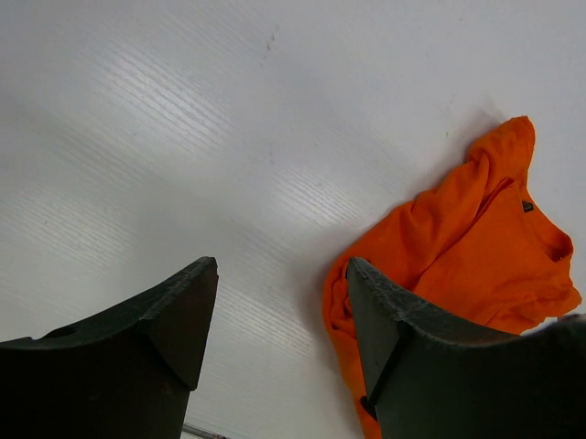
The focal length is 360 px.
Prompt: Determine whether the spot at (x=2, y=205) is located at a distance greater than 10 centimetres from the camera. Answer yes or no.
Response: yes

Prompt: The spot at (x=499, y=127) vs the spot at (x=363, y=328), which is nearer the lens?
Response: spot at (x=363, y=328)

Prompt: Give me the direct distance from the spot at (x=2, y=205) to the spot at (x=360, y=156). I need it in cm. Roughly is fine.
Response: 27

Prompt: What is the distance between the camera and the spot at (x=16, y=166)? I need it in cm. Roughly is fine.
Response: 23

